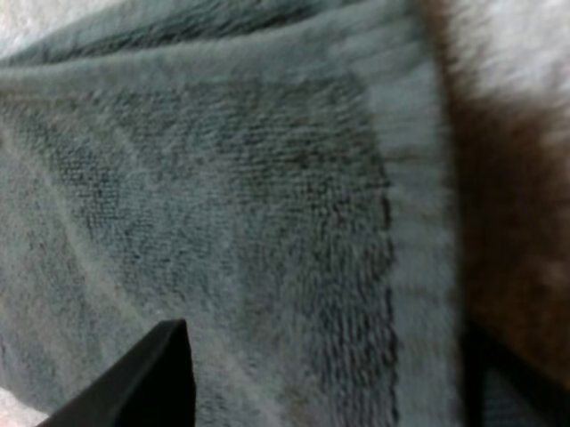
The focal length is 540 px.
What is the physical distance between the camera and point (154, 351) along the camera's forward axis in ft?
0.292

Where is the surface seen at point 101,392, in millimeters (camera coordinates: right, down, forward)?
(-27, 24, 78)

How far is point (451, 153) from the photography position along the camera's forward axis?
95mm

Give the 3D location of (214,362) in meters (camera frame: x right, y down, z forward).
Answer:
(-0.020, 0.037, 0.144)

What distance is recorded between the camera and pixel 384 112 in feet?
0.333

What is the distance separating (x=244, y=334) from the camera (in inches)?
5.39

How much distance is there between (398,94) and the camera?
0.325 feet

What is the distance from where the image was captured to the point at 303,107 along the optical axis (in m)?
0.114

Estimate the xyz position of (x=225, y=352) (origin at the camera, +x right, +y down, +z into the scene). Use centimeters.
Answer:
(-1.7, 3.4, 14.1)

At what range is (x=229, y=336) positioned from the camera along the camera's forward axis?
0.460ft

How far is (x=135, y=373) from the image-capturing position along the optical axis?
83mm

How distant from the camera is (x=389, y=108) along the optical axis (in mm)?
101
